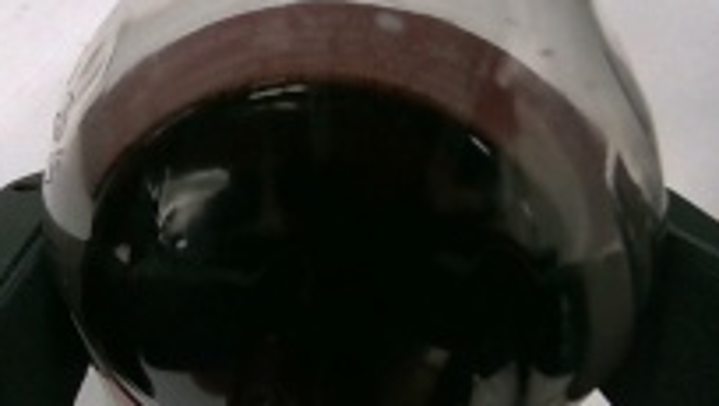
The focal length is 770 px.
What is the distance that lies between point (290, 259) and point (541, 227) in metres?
0.025

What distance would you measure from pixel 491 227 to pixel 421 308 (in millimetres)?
10

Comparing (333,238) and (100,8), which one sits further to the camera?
(100,8)

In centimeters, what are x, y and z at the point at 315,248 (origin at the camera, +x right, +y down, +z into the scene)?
(-0.4, 0.4, 7.1)

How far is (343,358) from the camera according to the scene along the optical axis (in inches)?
2.86

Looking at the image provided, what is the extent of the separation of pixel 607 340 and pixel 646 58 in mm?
215

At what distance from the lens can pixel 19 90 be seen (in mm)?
238

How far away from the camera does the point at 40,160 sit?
22.5 cm

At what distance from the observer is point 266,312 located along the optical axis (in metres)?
0.072

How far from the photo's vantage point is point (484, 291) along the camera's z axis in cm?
7.5

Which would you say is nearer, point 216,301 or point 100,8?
point 216,301

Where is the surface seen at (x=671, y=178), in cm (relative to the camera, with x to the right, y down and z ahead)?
(9.7, -0.8, 25.2)

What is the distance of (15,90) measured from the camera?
0.782ft

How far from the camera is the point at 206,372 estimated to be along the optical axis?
74mm

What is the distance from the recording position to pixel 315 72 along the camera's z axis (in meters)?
0.071

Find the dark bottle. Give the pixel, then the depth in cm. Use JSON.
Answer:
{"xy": [347, 301], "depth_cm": 7.2}

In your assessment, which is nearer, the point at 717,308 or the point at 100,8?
the point at 717,308
